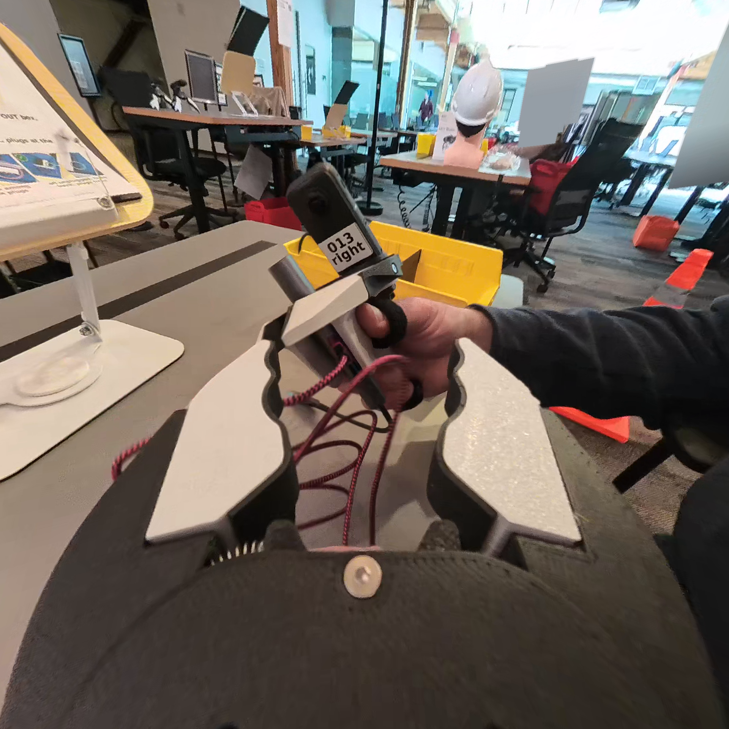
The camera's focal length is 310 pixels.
Question: In the actual world, pixel (341, 223) is how far from the grey table at pixel (158, 300)? No need to be exact.
Answer: They're about 41 cm apart.

Question: I want to know how far pixel (326, 129) is from the camera. No need to be exact.
Answer: Looks like 328 cm.

Question: 30 cm: is the dark grey hub at pixel (290, 278) farther than that from the camera? (Y/N)
Answer: N

Question: I want to know how far the yellow bin at pixel (445, 260) is from the camera. No need to be exact.
Answer: Estimated at 55 cm.

Question: If you stretched a string from the yellow bin at pixel (445, 260) straight to the dark grey hub at pixel (290, 278), how long would it be? No need to be exact.
Answer: Roughly 45 cm.

